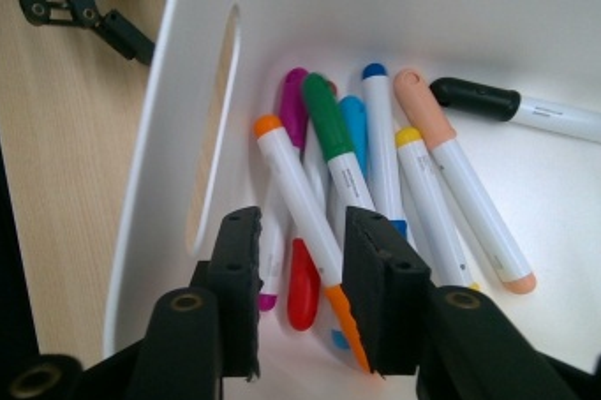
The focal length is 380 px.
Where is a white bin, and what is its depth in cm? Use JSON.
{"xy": [556, 48], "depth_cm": 18.8}
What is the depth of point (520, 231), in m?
0.21
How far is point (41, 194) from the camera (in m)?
0.23
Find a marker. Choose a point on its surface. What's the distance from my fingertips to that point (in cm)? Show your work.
Where the fingertips would meet: pixel (300, 233), depth ~ 11.2 cm
Marker: pixel (420, 106), depth ~ 20.6 cm
Forward = object depth - fingertip depth = 20.6 - 11.2 = 9.4 cm
Right of the fingertips ~ 7.2 cm
Down from the fingertips ~ -6.3 cm
Total distance = sqrt(forward**2 + right**2 + down**2) = sqrt(9.4**2 + 7.2**2 + (-6.3)**2) = 13.4 cm
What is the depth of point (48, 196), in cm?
22.4
